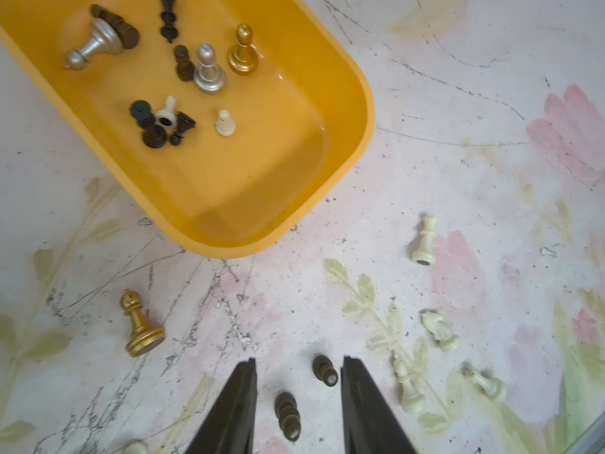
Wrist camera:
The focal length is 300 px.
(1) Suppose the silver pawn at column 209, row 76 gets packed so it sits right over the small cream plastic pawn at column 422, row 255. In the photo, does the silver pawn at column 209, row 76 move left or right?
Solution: Right.
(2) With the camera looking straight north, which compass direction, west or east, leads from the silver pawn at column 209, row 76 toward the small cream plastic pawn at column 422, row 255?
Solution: East.
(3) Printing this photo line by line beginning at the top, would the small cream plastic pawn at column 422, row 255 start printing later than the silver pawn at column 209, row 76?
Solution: Yes.
